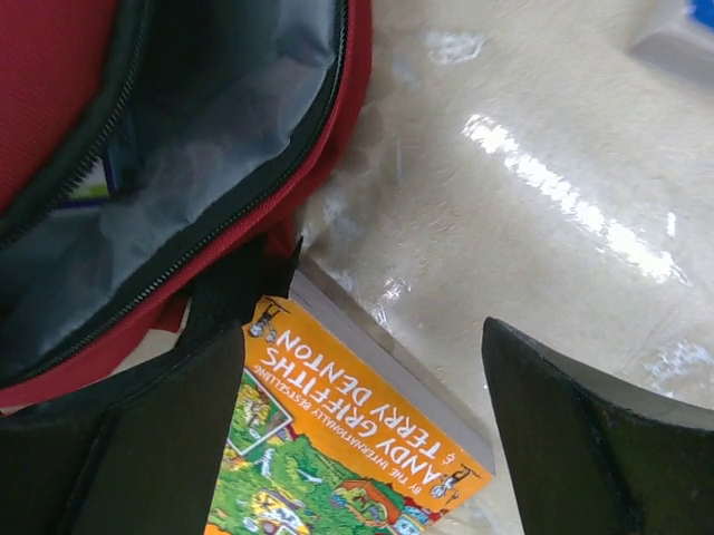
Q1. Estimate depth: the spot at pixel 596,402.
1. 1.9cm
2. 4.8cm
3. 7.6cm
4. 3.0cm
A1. 3

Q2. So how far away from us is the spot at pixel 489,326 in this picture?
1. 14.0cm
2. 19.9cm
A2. 1

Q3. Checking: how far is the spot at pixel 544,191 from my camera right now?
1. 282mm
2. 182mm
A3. 2

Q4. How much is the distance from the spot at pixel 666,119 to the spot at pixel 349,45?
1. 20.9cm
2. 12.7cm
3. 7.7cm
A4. 2

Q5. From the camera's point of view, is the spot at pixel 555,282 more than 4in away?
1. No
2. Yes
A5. 2

